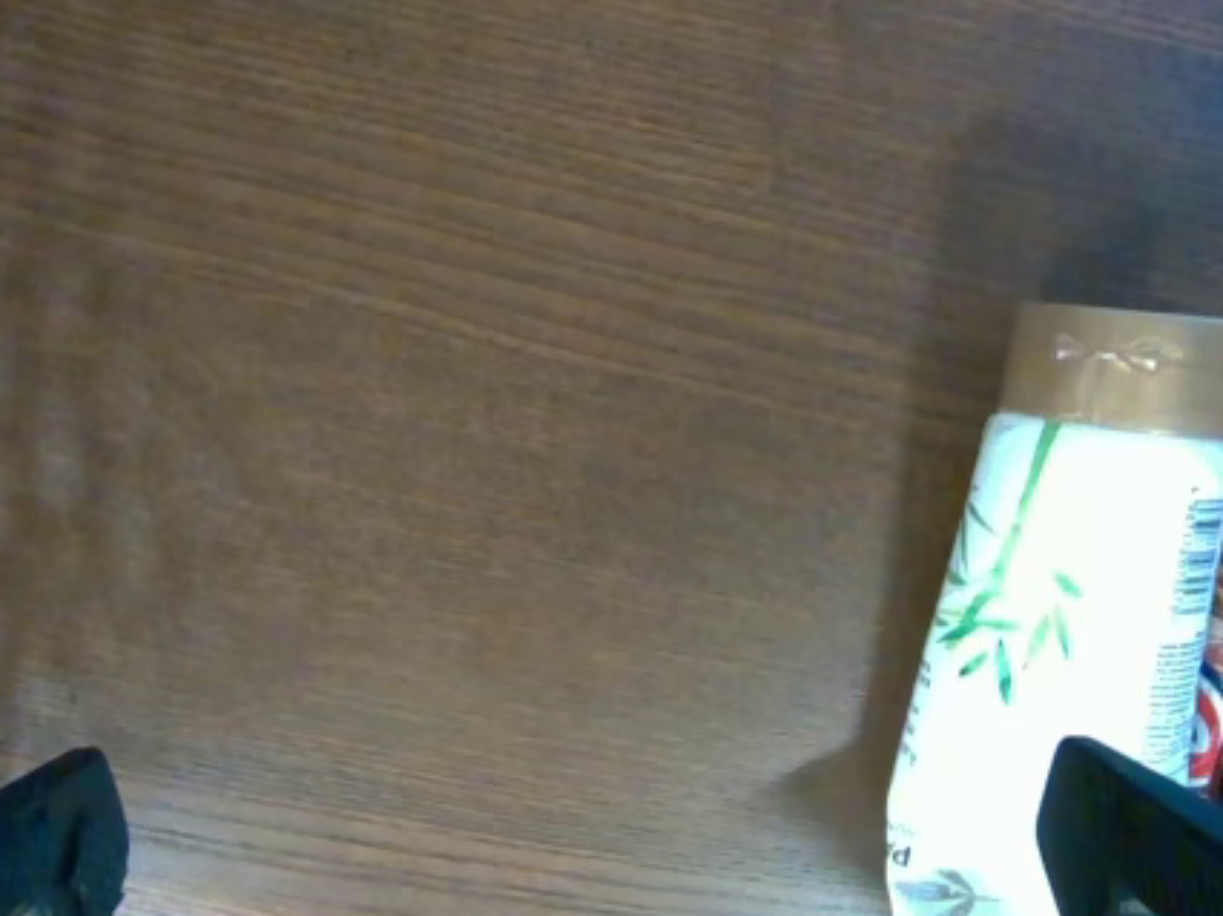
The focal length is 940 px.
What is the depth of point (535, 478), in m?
0.252
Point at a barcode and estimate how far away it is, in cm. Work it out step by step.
Pixel: (1207, 512)
Edges: (1190, 612), (1208, 502)
Apparent size = sqrt((1208 - 1190)**2 + (612 - 502)**2) = 111 px
Actual size ~ 2.4 cm
Depth = focal length * actual size / apparent size = 940 * 2.4 / 111 = 20.3 cm
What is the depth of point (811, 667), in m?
0.257
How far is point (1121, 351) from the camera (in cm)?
19.7
